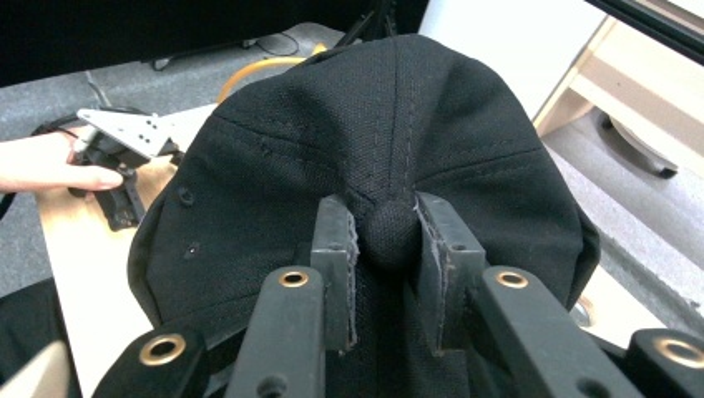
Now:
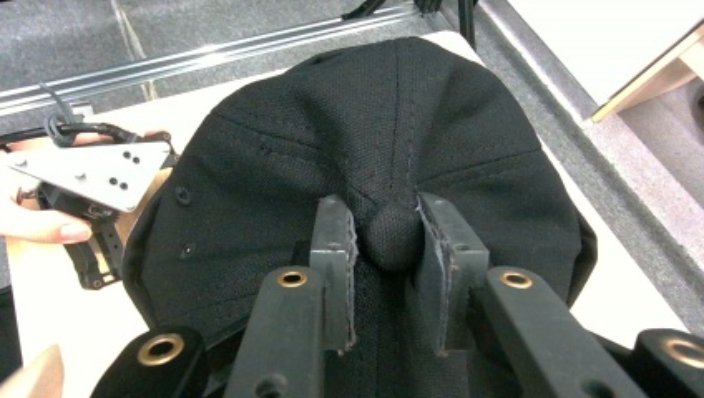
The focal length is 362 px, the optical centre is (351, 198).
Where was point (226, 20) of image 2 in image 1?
[195, 92]
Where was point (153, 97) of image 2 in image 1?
hidden
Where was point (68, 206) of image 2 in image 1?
[105, 162]
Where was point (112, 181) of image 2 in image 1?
[140, 136]
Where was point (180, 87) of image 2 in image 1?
hidden
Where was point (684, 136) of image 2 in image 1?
[597, 152]
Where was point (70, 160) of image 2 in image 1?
[114, 119]
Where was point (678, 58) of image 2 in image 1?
[569, 88]
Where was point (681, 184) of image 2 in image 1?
[602, 189]
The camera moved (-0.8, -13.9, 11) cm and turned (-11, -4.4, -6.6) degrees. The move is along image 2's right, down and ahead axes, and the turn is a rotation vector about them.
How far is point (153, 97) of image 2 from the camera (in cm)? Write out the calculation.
Same point in image 1: hidden, so can't triangulate
Depth ~ 113.7 cm
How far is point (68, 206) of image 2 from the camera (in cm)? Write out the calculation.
Same point in image 1: (105, 162)
Lens distortion: small
Without the rotation = (105, 162) rotated by (11, 4.4, 6.6) degrees = (143, 66)
Shift in y = 66 - 206 = -140 px
Pixels from centre = 66 - 198 = -132 px
Depth = (focal length * move down - pixels from centre * move ahead) / shift = (362 * (-13.9) - (-132) * 11) / (-140) = (-5031.8 - (-1452)) / (-140) = -3579.8 / (-140) = 25.6 cm
